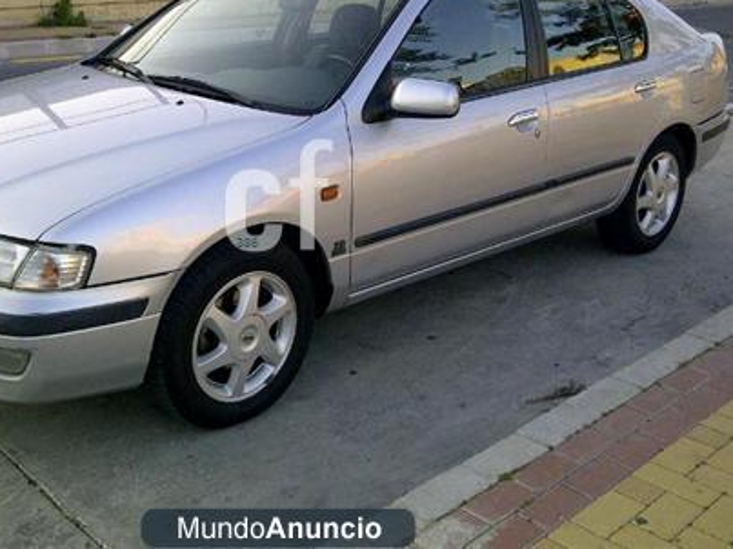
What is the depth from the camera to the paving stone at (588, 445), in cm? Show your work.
Opposite edges: (556, 460), (613, 425)
Real size across the view ≈ 22.4 cm
Apparent size = √((613 − 556)² + (460 − 425)²) = 67 px
Focal length ≈ 980 px
Depth = focal length × real size / apparent size = 980 × 22.4 / 67 = 327.6 cm
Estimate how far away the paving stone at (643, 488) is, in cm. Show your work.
Opposite edges: (620, 484), (659, 495)
Real size across the view ≈ 12.7 cm
Apparent size = √((659 − 620)² + (495 − 484)²) = 41 px
Depth = focal length × real size / apparent size = 980 × 12.7 / 41 = 303.6 cm
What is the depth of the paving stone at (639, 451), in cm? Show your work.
Opposite edges: (605, 470), (665, 443)
Real size across the view ≈ 22.0 cm
Apparent size = √((665 − 605)² + (470 − 443)²) = 66 px
Depth = focal length × real size / apparent size = 980 × 22.0 / 66 = 326.7 cm
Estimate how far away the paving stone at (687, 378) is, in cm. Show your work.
Opposite edges: (667, 390), (705, 372)
Real size across the view ≈ 16.1 cm
Apparent size = √((705 − 667)² + (390 − 372)²) = 42 px
Depth = focal length × real size / apparent size = 980 × 16.1 / 42 = 375.7 cm
